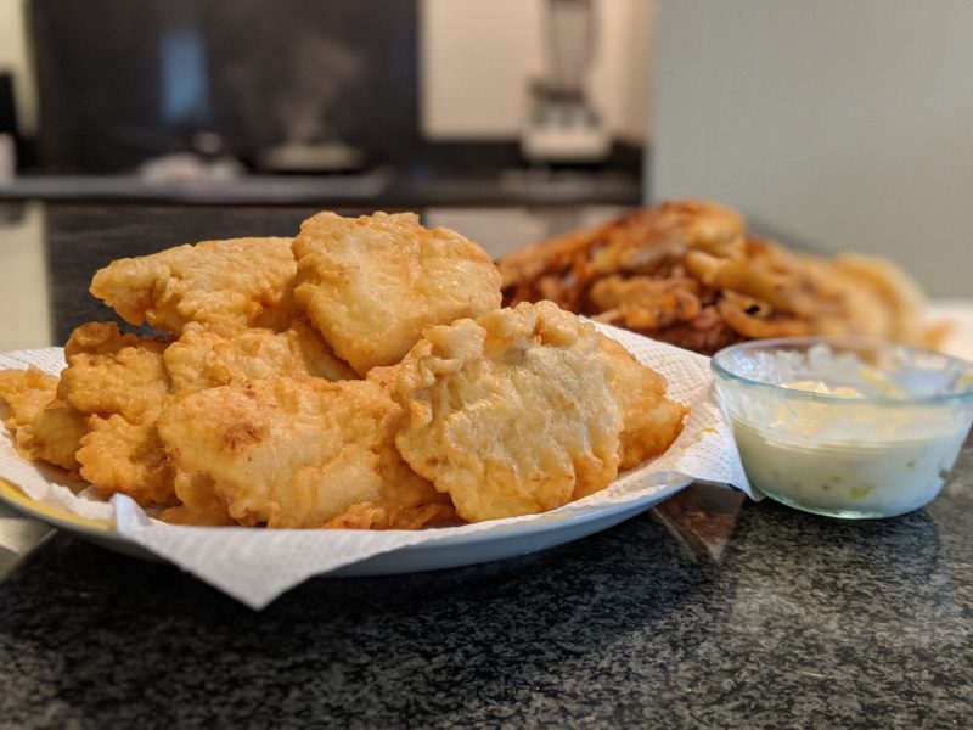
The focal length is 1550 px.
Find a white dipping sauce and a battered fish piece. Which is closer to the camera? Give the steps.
White dipping sauce: pixel (848, 472), depth ~ 57.9 cm
Battered fish piece: pixel (293, 458), depth ~ 52.0 cm
Depths: 52.0 < 57.9
Closer: battered fish piece
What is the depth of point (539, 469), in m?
0.529
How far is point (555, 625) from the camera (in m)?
0.507
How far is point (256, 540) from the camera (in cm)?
47.4
